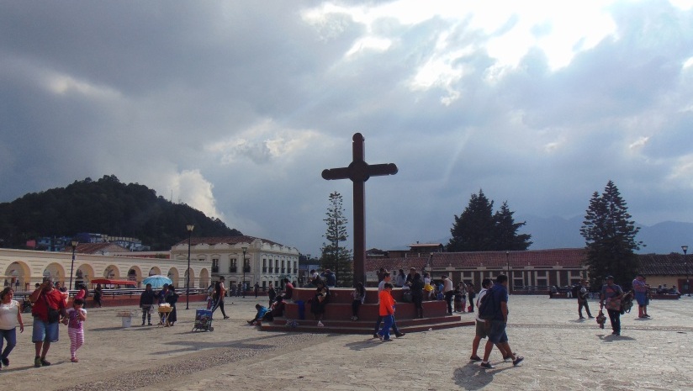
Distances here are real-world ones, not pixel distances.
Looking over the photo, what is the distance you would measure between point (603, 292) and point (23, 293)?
86.0 feet

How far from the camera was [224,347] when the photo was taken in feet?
34.3

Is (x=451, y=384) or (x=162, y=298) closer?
(x=451, y=384)

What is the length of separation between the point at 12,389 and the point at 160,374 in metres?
1.80

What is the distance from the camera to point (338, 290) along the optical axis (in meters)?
14.5

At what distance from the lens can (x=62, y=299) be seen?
8734 mm

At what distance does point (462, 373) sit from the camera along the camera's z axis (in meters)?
7.42

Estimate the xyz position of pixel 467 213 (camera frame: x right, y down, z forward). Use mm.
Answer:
(16621, 2432, 71812)

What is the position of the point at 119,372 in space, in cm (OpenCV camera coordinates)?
(-340, 265, 782)

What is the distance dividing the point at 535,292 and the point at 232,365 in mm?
45049

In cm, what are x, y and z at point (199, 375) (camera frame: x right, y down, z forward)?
(-208, 256, 740)

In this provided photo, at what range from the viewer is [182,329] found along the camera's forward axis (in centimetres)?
1474

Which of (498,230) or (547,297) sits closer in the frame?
(547,297)

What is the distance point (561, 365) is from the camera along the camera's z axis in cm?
800

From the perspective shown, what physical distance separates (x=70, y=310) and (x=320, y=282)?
22.9ft

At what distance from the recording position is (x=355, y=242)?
15.5 meters

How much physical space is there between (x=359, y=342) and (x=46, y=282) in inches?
236

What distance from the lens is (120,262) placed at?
40469mm

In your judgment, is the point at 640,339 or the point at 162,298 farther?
the point at 162,298

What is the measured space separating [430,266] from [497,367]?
4947cm

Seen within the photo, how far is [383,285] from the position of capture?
37.4 ft

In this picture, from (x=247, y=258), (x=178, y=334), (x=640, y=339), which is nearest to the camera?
(x=640, y=339)

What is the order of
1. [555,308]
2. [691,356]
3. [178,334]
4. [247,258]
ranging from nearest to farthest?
[691,356] → [178,334] → [555,308] → [247,258]
